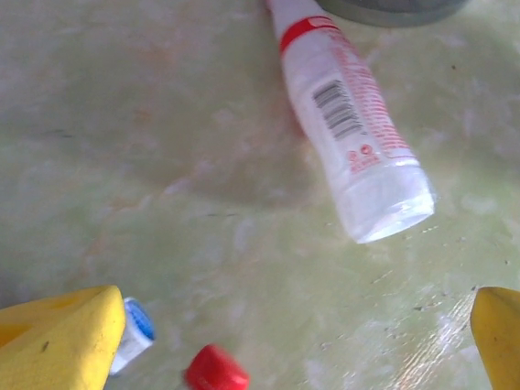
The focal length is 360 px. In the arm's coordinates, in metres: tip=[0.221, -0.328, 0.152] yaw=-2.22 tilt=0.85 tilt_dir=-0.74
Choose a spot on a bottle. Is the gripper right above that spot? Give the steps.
Bottle: pixel (379, 184)
Where the gripper would land: (275, 290)
Gap right in the picture ≈ 0.051 m
Gap up in the picture ≈ 0.052 m
Picture right, in the arm's axes = (cos(yaw), sin(yaw)) = (cos(-2.22), sin(-2.22)) = (-0.605, -0.797)
Picture up, in the arm's axes = (-sin(yaw), cos(yaw)) = (0.797, -0.605)
Move = gap right × picture right + gap up × picture up = 0.051 × (-0.605, -0.797) + 0.052 × (0.797, -0.605) = (0.011, -0.072) m
New position = tip + move = (0.221, -0.328) + (0.011, -0.072) = (0.232, -0.400) m
Length of the move = √(0.011² + (-0.072)²) = 0.073 m
Lined up (within 0.02 m)? 0.073 ≥ 0.02, so no
